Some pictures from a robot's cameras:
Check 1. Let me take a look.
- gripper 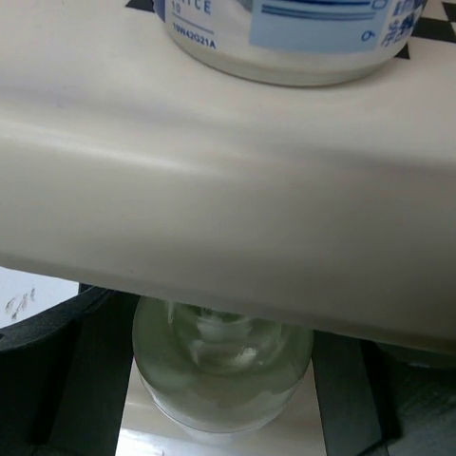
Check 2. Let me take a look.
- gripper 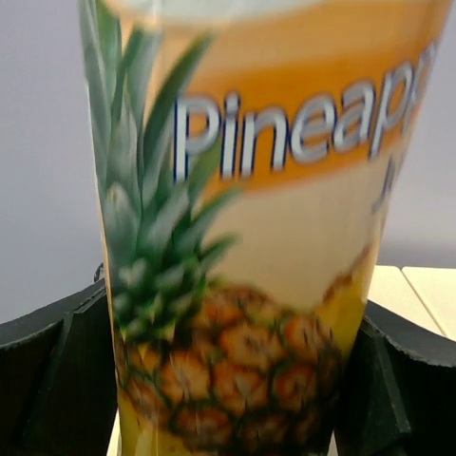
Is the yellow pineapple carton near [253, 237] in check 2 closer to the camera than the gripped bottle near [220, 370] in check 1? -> Yes
